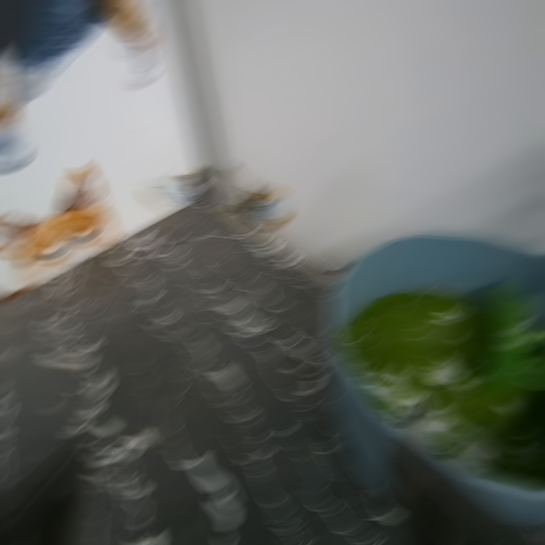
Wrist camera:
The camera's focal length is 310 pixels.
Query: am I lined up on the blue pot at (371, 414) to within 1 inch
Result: Nope
